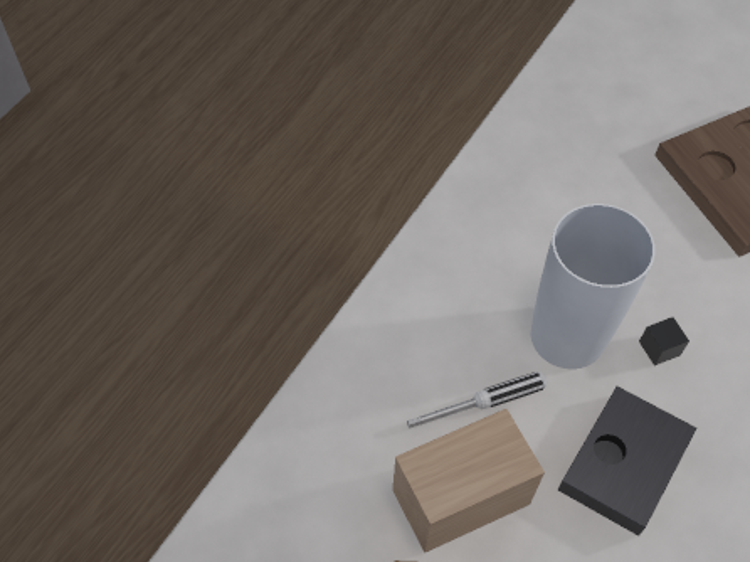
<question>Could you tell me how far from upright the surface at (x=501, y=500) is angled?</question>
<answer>1°</answer>
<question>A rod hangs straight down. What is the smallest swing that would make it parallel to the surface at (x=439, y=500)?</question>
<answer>90°</answer>
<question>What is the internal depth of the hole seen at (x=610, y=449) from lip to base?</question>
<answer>11 mm</answer>
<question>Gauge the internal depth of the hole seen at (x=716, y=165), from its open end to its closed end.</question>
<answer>5 mm</answer>
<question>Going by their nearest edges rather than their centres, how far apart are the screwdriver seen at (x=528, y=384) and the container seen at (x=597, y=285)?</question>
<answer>16 mm</answer>
